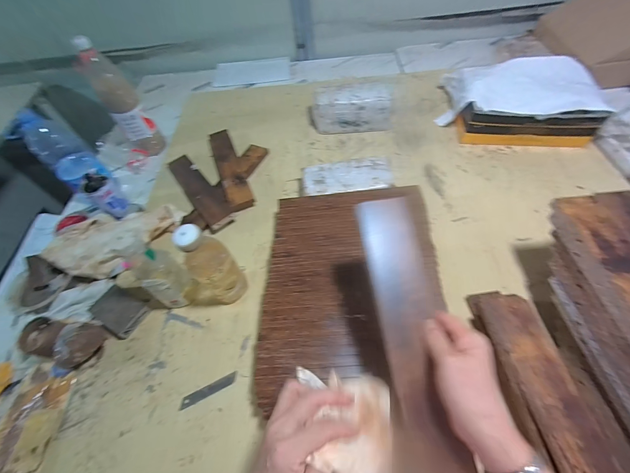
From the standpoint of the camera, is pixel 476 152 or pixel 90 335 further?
pixel 476 152

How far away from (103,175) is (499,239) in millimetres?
892

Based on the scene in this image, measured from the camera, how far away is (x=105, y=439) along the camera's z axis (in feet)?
1.498

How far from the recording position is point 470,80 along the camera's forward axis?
0.766m

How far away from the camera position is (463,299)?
0.527 m

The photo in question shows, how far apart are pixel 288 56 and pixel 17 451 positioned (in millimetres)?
1278

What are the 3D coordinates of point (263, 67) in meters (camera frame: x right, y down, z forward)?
(-0.195, -0.646, 1.088)

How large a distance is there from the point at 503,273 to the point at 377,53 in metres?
1.000

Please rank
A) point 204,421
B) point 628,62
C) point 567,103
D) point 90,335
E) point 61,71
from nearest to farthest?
point 204,421 → point 90,335 → point 567,103 → point 628,62 → point 61,71

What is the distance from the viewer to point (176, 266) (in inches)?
20.18

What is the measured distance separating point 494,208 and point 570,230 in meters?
0.236

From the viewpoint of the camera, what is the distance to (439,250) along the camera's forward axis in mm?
594

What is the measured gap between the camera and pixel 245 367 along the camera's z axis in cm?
50.2

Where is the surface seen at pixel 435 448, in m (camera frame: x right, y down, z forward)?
(0.121, 0.213, 0.287)

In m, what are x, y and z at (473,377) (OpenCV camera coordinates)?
(0.149, 0.132, 0.268)

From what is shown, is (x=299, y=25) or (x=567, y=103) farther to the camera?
(x=299, y=25)

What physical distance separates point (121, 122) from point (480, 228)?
96.6 cm

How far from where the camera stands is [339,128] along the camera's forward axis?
823 millimetres

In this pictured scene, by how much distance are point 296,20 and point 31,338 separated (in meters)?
1.186

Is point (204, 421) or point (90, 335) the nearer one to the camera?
point (204, 421)

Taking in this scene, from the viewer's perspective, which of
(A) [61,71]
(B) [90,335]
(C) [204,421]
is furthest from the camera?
(A) [61,71]

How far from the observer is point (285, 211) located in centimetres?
61.7

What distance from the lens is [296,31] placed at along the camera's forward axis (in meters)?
1.060
